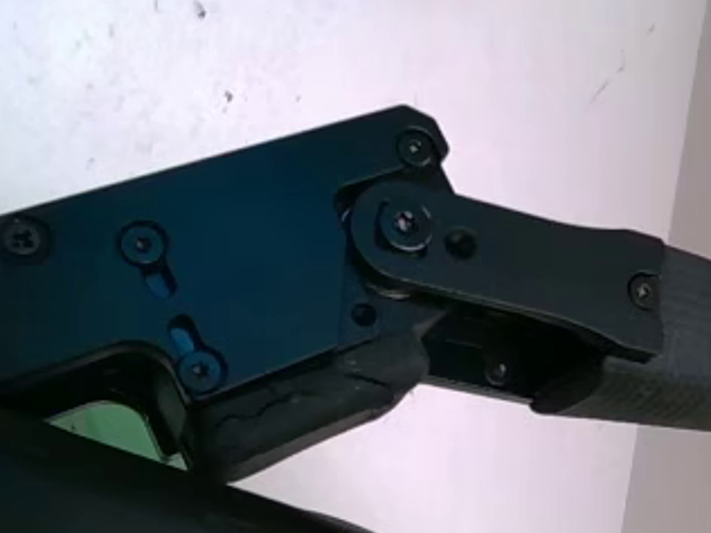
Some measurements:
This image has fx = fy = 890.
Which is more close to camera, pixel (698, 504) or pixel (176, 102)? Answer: pixel (176, 102)
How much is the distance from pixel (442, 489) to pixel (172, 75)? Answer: approximately 0.227 m
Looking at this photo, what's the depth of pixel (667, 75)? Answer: approximately 0.789 m
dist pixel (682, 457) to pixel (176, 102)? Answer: approximately 0.537 m
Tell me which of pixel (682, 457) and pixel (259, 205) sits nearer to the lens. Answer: pixel (259, 205)
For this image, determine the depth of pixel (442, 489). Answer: approximately 0.407 m
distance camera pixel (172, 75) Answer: approximately 0.274 m
